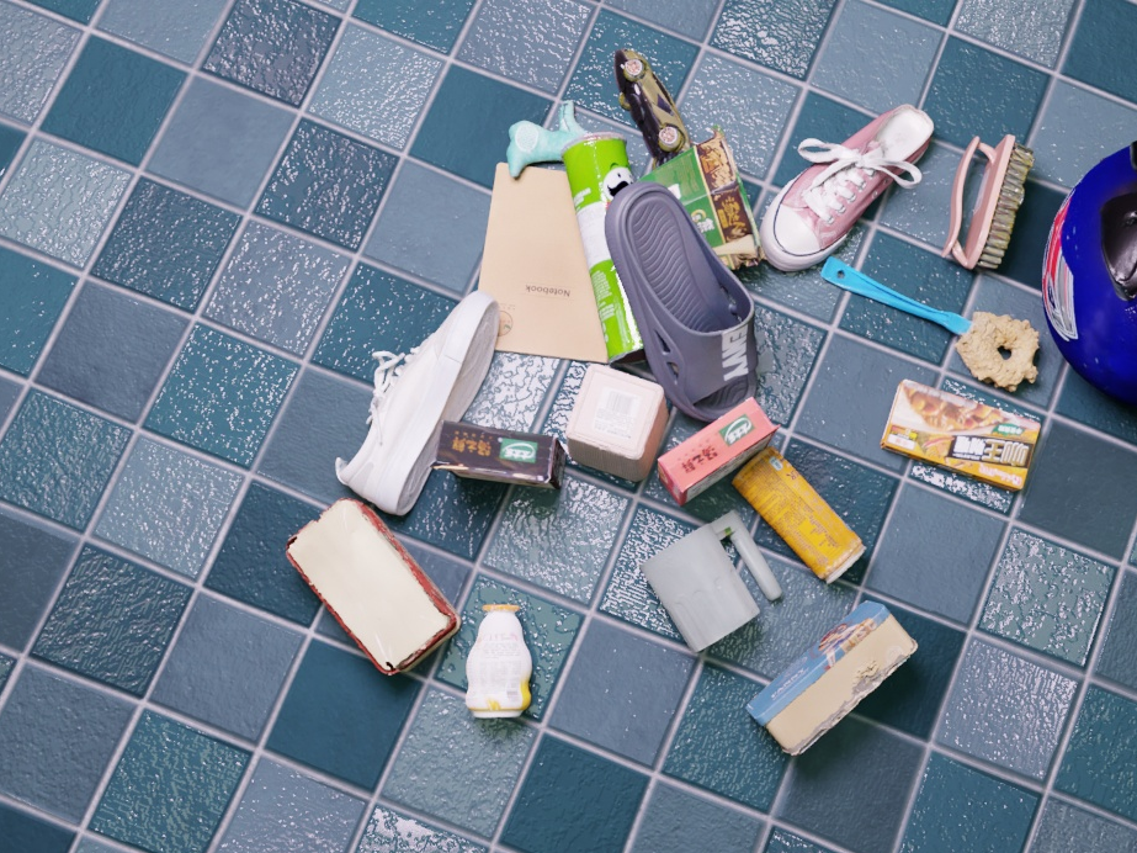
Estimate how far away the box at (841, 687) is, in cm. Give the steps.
Opposite edges: (770, 734), (898, 620)
Real size across the line of sight ≈ 16.9 cm
Apparent size = sqrt((898 - 770)^2 + (734 - 620)^2) = 171 px
Focal length ≈ 1130 px
Distance = focal length * real size / apparent size = 1130 * 16.9 / 171 = 111.7 cm
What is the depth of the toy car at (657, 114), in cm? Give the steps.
Opposite edges: (618, 49), (675, 156)
Real size across the line of sight ≈ 12.9 cm
Apparent size = sqrt((675 - 618)^2 + (156 - 49)^2) = 121 px
Distance = focal length * real size / apparent size = 1130 * 12.9 / 121 = 120.5 cm
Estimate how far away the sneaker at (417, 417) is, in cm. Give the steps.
Opposite edges: (479, 290), (363, 499)
Real size across the line of sight ≈ 24.2 cm
Apparent size = sqrt((479 - 363)^2 + (499 - 290)^2) = 239 px
Distance = focal length * real size / apparent size = 1130 * 24.2 / 239 = 114.4 cm
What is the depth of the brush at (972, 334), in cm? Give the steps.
Opposite edges: (822, 278), (1038, 349)
Real size across the line of sight ≈ 24.3 cm
Apparent size = sqrt((1038 - 822)^2 + (349 - 278)^2) = 227 px
Distance = focal length * real size / apparent size = 1130 * 24.3 / 227 = 121.0 cm
